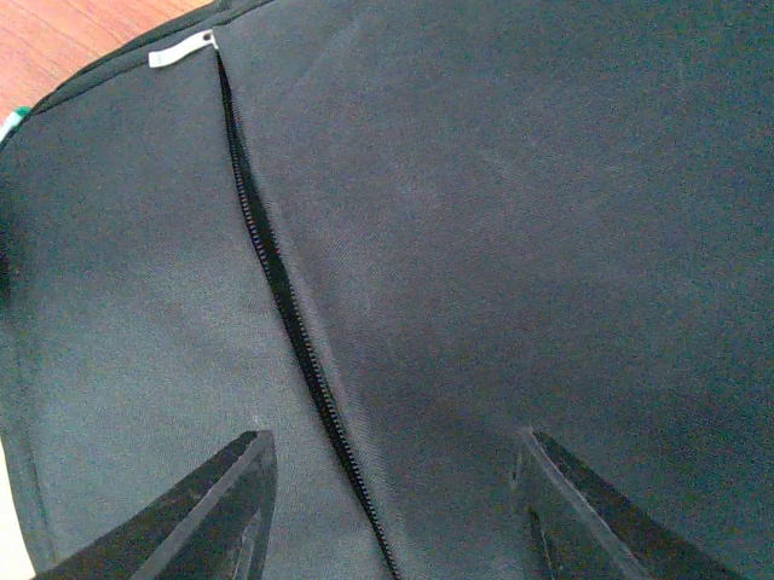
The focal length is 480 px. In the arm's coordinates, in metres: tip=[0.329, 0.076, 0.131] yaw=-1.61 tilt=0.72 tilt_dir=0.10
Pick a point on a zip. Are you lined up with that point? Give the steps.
Zip: pixel (256, 218)
Spot straight below the gripper: (415, 443)
Error right in the picture: about -0.052 m
Error up in the picture: about 0.072 m
Picture right, in the arm's axes = (cos(yaw), sin(yaw)) = (cos(-1.61), sin(-1.61)) = (-0.039, -0.999)
Picture up, in the arm's axes = (-sin(yaw), cos(yaw)) = (0.999, -0.039)
Move = error right * picture right + error up * picture up = -0.052 * (-0.039, -0.999) + 0.072 * (0.999, -0.039) = (0.074, 0.049) m
Target = tip + move = (0.329, 0.076) + (0.074, 0.049) = (0.403, 0.125) m
Length of the move = sqrt(0.074^2 + 0.049^2) = 0.089 m
Lined up (within 0.02 m)? 0.089 >= 0.02, so no
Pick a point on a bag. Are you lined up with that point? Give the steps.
Bag: pixel (444, 244)
Spot straight below the gripper: (415, 443)
Error right in the picture: about 0.011 m
Error up in the picture: about 0.062 m
Picture right, in the arm's axes = (cos(yaw), sin(yaw)) = (cos(-1.61), sin(-1.61)) = (-0.039, -0.999)
Picture up, in the arm's axes = (-sin(yaw), cos(yaw)) = (0.999, -0.039)
Move = error right * picture right + error up * picture up = 0.011 * (-0.039, -0.999) + 0.062 * (0.999, -0.039) = (0.062, -0.013) m
Target = tip + move = (0.329, 0.076) + (0.062, -0.013) = (0.391, 0.063) m
Length of the move = sqrt(0.062^2 + (-0.013)^2) = 0.063 m
Lined up (within 0.02 m)? 0.063 >= 0.02, so no
